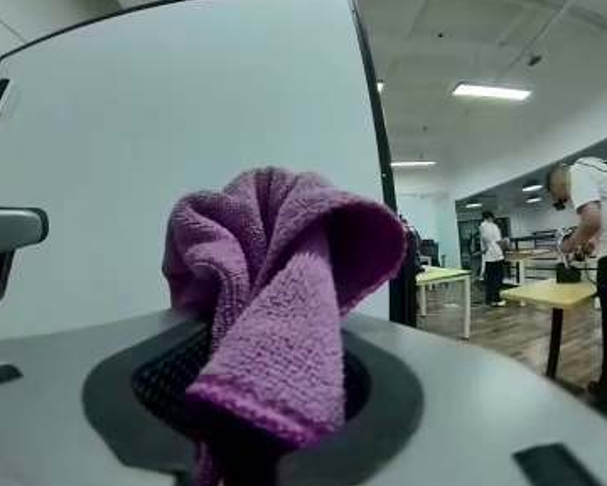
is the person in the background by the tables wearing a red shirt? no, the shirt is white
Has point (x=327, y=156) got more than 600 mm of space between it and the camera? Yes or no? no
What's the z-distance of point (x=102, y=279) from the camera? around 397 mm
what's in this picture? a purple cloth is bunched up in front of a big white panel, with people and tables in a large room off to the right.
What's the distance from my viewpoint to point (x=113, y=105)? around 385 mm
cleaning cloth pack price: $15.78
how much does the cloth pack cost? $15.78
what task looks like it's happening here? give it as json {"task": "handling a purple cloth"}
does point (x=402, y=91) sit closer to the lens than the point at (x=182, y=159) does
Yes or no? no
